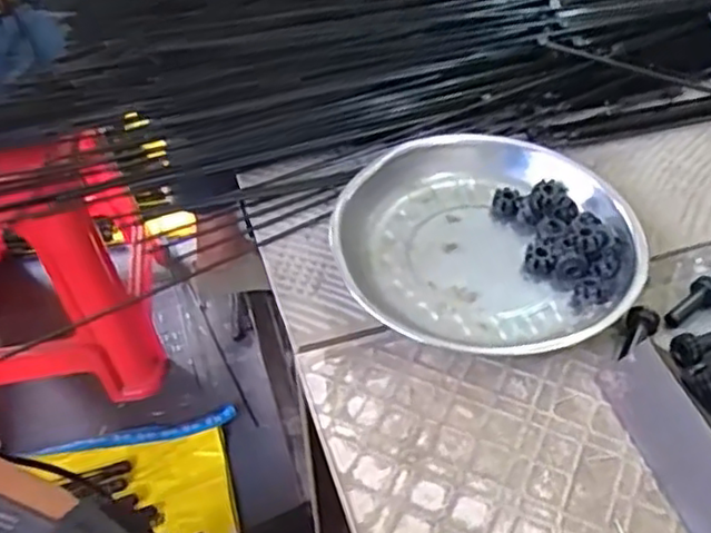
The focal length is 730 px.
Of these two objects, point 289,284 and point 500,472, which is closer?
point 500,472

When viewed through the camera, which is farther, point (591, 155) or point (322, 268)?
point (591, 155)

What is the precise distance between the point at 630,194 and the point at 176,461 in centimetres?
96.2

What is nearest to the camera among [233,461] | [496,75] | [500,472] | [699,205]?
[500,472]

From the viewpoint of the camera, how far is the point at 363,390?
1.304 ft

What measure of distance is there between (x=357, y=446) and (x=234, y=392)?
3.331 ft

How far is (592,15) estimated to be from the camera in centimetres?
58.2

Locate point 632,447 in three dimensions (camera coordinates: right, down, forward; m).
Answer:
(0.144, 0.094, 0.371)

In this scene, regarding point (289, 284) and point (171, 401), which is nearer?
point (289, 284)

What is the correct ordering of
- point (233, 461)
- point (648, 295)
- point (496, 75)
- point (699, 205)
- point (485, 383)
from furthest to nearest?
point (233, 461) → point (496, 75) → point (699, 205) → point (648, 295) → point (485, 383)

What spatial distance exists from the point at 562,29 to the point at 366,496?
403 millimetres

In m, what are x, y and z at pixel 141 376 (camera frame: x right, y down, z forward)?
(-0.394, 0.205, 1.372)

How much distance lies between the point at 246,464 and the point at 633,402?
3.241 ft

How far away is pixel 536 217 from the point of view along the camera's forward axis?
47.9 cm

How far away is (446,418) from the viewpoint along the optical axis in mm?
385

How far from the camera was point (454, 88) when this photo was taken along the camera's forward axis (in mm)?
559

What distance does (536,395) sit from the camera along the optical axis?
1.290ft

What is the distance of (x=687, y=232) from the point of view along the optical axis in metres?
0.482

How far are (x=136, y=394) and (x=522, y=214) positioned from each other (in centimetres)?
104.6

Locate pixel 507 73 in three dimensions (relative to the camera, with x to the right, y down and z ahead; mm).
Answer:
(119, -150, 566)

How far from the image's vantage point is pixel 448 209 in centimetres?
49.4

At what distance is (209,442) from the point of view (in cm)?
126.0

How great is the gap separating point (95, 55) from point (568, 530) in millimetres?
470
